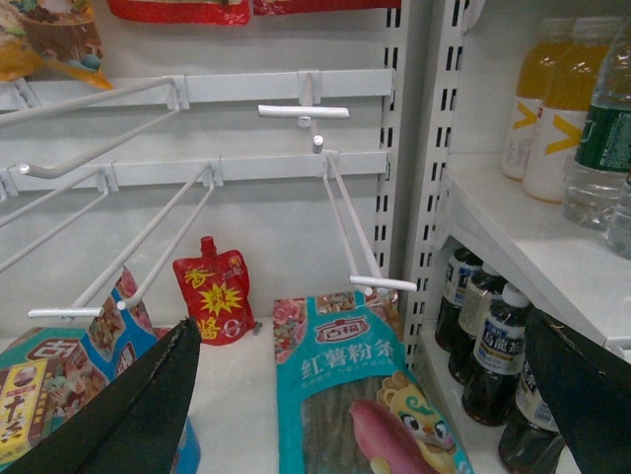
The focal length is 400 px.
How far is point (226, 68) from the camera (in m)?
0.45
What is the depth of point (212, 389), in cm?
52.0
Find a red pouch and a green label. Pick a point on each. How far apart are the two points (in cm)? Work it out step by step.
Red pouch: at (213, 280), depth ≈ 55.1 cm
Green label: at (605, 140), depth ≈ 35.2 cm
Gap across the image ≈ 43.1 cm
Depth gap = 55.1 − 35.2 = 19.9 cm
Total distance = √(gap across the image² + depth gap²) = √(43.1² + 19.9²) = 47.5 cm
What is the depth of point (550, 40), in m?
0.43
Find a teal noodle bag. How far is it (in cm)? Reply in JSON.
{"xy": [356, 415], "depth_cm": 42.8}
